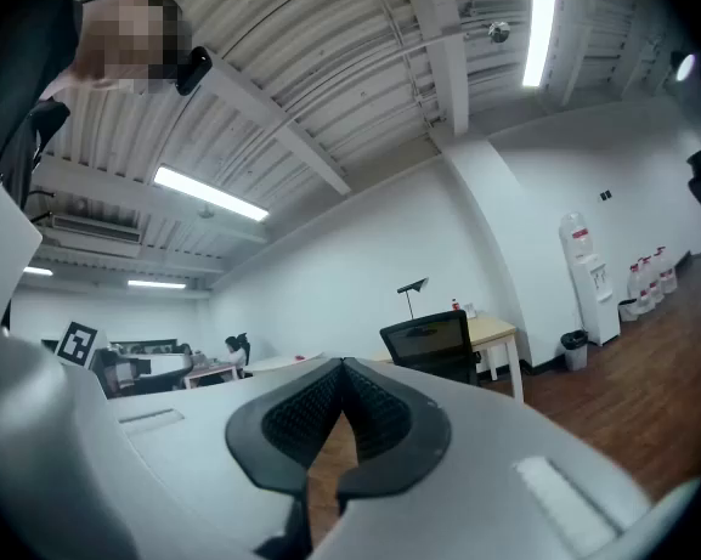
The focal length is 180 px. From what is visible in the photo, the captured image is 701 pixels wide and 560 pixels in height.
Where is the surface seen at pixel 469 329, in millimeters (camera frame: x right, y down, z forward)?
(874, 374, 1207)

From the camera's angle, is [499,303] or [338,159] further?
[338,159]

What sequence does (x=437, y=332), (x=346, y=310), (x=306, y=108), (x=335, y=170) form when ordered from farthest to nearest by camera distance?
(x=346, y=310)
(x=335, y=170)
(x=306, y=108)
(x=437, y=332)

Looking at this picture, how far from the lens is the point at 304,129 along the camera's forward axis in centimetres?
160.2

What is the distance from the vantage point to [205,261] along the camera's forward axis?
137.47 inches

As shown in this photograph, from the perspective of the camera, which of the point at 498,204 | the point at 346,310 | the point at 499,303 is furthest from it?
the point at 346,310

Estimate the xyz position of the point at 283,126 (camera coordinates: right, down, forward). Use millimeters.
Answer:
(-544, -1258, 1169)

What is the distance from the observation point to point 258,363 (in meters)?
2.095

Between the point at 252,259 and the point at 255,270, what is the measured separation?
24.4cm

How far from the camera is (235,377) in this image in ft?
7.799

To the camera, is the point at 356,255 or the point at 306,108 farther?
the point at 356,255

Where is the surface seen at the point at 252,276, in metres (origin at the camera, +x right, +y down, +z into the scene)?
(-2.029, -0.058, 3.495)

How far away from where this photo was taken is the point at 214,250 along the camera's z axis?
348.8cm

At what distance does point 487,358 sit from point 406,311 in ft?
3.559

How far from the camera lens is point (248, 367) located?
6.313ft

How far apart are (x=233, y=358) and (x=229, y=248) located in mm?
2385

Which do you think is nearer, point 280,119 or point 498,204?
point 280,119

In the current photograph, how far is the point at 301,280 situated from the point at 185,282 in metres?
4.212

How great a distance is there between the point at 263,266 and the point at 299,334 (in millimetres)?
1520

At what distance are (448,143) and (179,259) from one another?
5.061 m

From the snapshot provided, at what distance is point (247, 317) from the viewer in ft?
11.533

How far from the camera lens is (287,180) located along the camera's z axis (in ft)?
7.446

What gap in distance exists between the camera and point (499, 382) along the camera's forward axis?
148.1 cm
